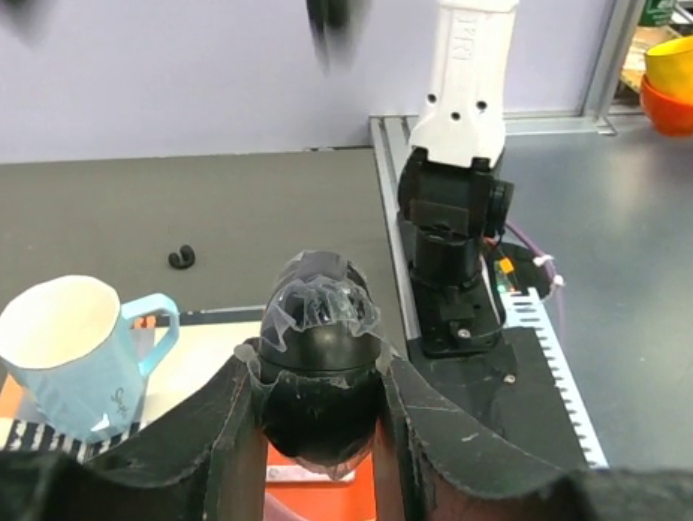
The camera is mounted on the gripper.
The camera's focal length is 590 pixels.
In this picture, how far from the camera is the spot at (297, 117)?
31.2 inches
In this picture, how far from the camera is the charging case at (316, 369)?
4.2 inches
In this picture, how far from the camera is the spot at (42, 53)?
27.9 inches
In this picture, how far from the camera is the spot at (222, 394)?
4.0 inches
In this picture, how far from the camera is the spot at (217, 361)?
19.4 inches
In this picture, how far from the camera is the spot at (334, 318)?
4.4 inches
